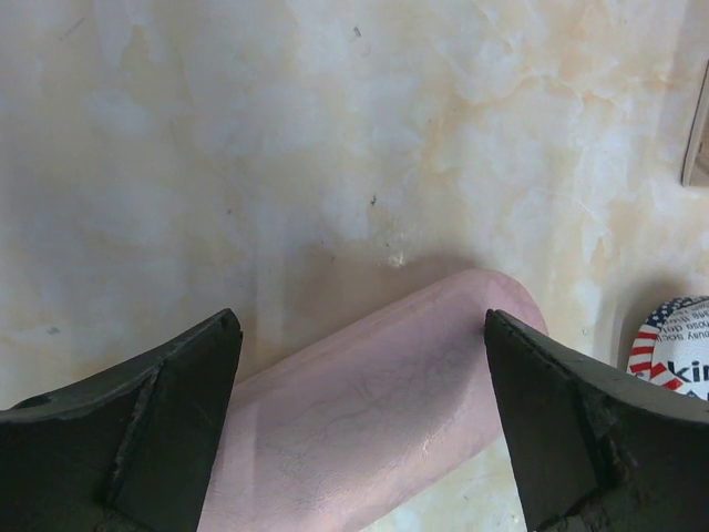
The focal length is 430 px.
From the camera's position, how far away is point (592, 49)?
18.1 centimetres

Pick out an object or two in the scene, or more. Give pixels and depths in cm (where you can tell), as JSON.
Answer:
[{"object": "oblong pink glasses case", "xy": [366, 411]}, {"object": "marbled beige tabletop", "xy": [331, 134], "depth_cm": 15.4}]

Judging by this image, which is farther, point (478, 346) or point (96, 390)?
point (478, 346)

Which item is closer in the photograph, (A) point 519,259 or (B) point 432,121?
(B) point 432,121

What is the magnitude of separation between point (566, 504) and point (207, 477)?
0.091 m

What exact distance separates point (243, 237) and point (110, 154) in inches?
1.89

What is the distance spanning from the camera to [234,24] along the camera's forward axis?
5.45 inches

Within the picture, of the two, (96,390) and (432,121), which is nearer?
(96,390)

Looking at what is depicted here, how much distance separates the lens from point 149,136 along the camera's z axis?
136 mm

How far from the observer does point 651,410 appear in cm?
6.8

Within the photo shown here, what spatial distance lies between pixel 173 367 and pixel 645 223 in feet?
0.708

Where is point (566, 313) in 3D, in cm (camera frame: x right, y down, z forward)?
(9.7, 2.2, 20.2)

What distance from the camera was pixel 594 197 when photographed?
195 mm

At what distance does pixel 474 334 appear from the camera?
0.512 ft

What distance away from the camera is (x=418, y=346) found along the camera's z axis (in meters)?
0.150

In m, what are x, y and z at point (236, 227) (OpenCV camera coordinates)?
(-0.043, -0.013, 0.149)

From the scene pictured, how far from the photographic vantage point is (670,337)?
187mm

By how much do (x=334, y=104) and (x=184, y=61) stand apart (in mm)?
50
